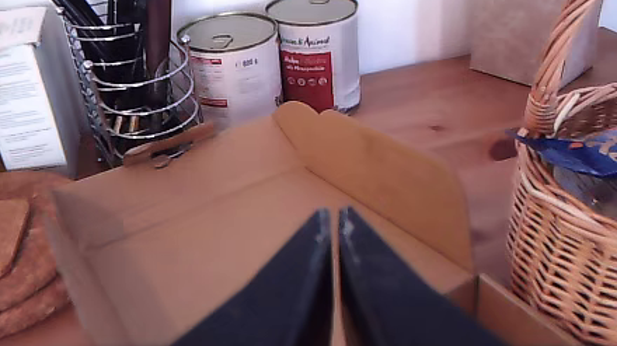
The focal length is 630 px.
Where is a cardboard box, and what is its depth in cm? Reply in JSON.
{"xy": [20, 58], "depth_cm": 55.8}
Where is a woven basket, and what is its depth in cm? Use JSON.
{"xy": [616, 286], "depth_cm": 33.2}
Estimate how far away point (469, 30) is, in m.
0.834
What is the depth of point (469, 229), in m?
0.390
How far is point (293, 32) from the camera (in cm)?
66.1
